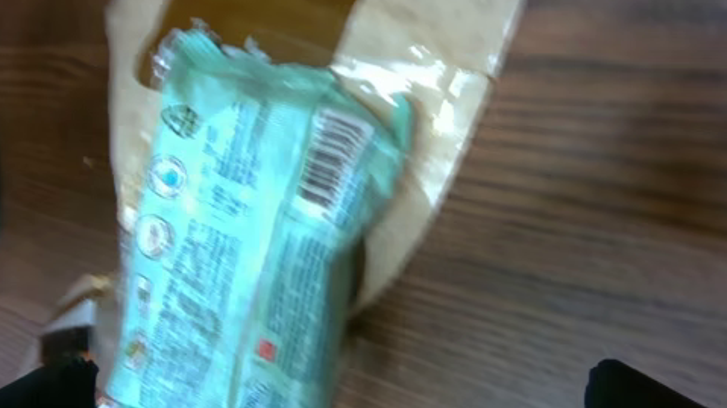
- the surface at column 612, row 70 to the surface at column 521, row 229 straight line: 49 mm.
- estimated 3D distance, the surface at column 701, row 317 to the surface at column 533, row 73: 76 mm.
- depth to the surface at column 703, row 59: 116 mm.
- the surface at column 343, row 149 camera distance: 132 mm.
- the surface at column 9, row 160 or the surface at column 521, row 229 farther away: The surface at column 9, row 160.
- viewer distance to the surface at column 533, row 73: 136 mm.
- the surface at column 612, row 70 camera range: 126 mm.
